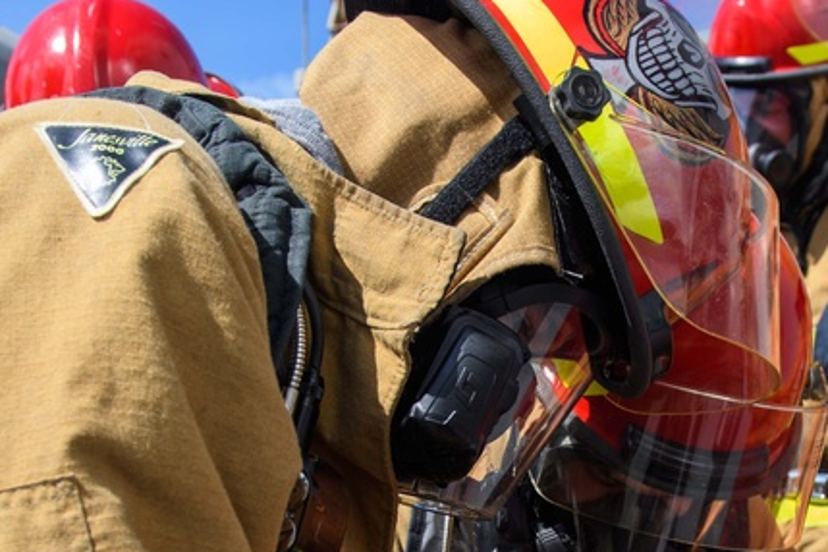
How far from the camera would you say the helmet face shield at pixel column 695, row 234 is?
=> The camera is 142.4 centimeters from the helmet face shield at pixel column 695, row 234.
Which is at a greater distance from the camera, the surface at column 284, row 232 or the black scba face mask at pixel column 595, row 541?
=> The black scba face mask at pixel column 595, row 541 is more distant.
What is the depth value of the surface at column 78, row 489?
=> 103.2 centimeters.
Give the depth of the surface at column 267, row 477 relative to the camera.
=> I'd say 112.1 centimeters.
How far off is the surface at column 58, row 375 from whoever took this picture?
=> 104.0 centimeters or so.
